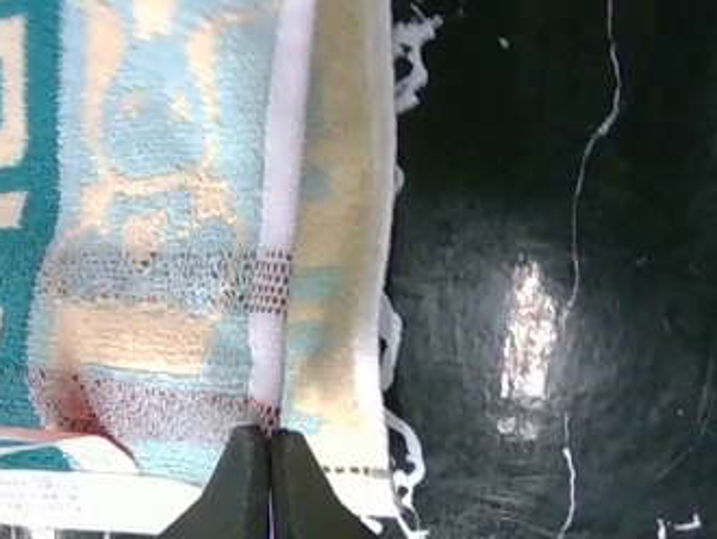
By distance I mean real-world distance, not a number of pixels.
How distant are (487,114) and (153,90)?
7.7 cm

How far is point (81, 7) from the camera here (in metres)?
0.195

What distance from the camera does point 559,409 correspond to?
0.223 m

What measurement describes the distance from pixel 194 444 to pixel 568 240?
0.328 feet

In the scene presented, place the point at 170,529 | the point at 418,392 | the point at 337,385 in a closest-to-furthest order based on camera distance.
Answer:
1. the point at 170,529
2. the point at 337,385
3. the point at 418,392

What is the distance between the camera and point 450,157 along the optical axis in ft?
0.682

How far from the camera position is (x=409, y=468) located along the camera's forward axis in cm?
23.9

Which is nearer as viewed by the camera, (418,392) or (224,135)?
(224,135)

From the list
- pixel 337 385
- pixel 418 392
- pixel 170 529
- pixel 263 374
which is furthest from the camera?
pixel 418 392

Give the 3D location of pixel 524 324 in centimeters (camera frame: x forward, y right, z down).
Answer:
(21.8, 4.1, 1.4)

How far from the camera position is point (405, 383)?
0.230 metres

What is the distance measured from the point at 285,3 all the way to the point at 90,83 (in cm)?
4.9

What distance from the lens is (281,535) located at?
0.097 m

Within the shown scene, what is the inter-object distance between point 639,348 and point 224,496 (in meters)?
0.136

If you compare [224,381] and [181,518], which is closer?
[181,518]

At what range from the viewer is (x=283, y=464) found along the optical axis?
0.124 m

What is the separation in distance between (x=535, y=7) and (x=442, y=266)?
63 millimetres

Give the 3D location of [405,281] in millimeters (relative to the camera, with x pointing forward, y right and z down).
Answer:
(221, 12, 3)

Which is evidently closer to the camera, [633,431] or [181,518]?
[181,518]

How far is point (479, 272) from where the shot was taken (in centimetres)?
21.6

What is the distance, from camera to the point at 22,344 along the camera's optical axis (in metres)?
0.199

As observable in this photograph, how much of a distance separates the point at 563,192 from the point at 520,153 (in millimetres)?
14

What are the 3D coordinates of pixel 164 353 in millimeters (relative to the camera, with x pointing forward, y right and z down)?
(189, -44, 19)
